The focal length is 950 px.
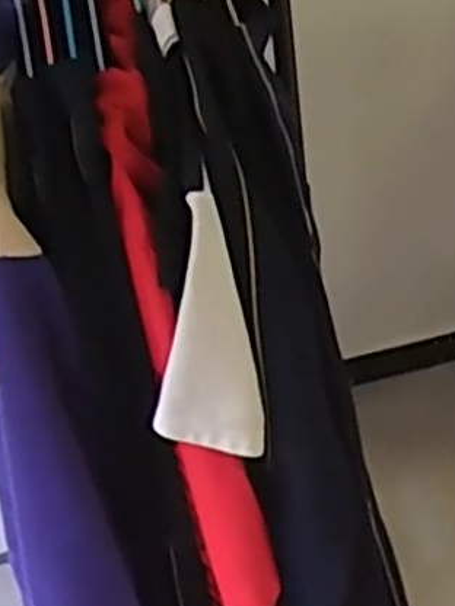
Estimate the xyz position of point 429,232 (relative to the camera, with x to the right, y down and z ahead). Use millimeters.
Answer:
(422, -148, 1948)

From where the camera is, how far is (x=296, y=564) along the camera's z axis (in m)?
0.971

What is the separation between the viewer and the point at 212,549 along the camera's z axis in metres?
0.922

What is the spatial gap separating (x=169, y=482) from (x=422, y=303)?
1.176 meters

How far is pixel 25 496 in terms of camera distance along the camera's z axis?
88.0 centimetres

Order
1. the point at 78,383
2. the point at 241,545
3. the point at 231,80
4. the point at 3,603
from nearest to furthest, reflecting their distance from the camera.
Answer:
1. the point at 231,80
2. the point at 78,383
3. the point at 241,545
4. the point at 3,603

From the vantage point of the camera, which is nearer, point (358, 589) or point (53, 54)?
point (53, 54)

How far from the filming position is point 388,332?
2.020 m

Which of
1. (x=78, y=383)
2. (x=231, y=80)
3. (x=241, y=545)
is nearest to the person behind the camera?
(x=231, y=80)

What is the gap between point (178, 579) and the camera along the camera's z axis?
3.227 feet

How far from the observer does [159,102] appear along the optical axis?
0.776 m

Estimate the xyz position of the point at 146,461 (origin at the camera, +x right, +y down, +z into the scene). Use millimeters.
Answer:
(-75, 149, 913)

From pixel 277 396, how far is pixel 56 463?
206 mm

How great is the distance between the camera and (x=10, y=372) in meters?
0.841

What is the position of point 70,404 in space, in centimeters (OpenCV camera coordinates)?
(-13.5, 8.8, 84.8)

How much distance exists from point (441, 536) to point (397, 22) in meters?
0.939

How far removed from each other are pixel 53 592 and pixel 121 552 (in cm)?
7.2

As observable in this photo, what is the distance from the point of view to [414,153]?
6.105 ft

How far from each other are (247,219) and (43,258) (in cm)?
16.9

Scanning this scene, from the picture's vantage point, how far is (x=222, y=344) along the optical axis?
2.606ft

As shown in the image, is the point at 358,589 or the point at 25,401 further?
the point at 358,589

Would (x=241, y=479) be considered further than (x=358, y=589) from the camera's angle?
No

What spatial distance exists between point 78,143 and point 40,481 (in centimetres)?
30.8
